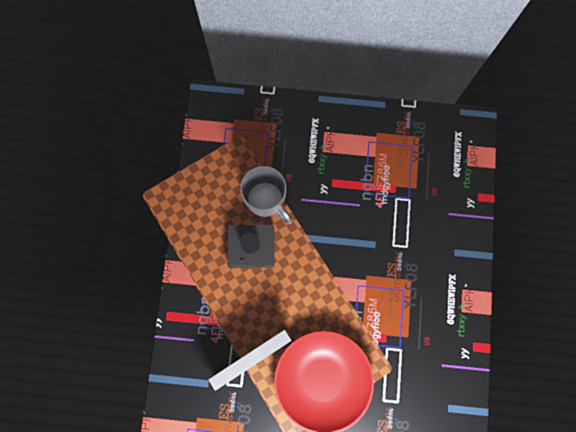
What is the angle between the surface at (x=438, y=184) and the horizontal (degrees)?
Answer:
0
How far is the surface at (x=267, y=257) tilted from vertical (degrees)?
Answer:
90
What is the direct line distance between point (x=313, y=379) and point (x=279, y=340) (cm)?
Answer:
12.7
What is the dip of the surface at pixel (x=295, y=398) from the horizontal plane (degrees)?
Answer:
33
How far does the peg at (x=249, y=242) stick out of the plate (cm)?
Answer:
2.7
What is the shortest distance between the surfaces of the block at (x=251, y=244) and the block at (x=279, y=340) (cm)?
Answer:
12.3
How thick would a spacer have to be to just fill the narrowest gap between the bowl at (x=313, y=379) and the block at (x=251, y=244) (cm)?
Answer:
14.3
